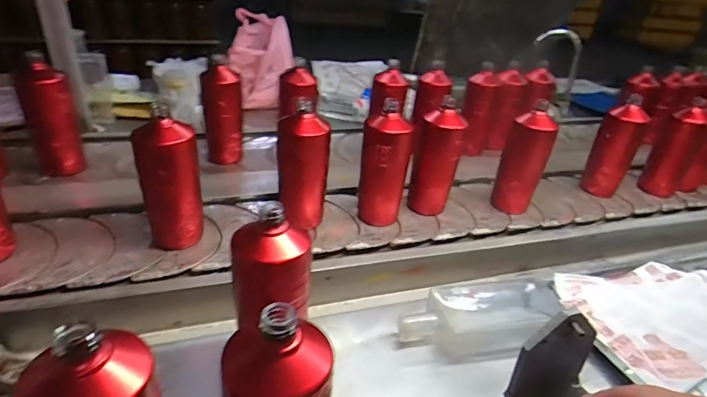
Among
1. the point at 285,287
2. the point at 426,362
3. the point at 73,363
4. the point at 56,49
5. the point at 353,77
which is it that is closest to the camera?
the point at 73,363

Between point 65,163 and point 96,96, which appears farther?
point 96,96

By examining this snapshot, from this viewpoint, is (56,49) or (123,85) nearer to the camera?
(56,49)

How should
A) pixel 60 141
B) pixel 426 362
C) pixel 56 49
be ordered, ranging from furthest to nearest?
1. pixel 56 49
2. pixel 60 141
3. pixel 426 362

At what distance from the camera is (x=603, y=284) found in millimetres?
725

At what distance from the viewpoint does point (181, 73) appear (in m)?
1.110

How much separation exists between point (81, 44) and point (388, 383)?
0.950 metres

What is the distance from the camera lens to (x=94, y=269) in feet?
2.028

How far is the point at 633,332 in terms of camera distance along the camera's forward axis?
650mm

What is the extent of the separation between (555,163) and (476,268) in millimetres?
569

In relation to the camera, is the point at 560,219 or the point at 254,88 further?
the point at 254,88

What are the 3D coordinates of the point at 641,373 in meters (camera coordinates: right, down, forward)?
(0.371, 0.225, 0.567)

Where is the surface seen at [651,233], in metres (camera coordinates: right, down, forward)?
(0.603, 0.070, 0.892)

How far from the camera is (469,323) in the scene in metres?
0.577

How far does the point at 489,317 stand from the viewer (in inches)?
23.08

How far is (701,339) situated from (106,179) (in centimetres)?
105.0

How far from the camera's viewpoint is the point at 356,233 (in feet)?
2.460

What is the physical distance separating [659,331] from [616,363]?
0.139 m

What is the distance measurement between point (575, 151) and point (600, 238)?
15.32 inches

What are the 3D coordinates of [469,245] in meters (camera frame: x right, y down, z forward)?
(0.199, 0.081, 0.754)

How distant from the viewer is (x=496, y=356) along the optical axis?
0.574 m

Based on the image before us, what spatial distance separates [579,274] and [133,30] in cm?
199.9

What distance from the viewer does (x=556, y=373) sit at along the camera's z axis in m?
0.530
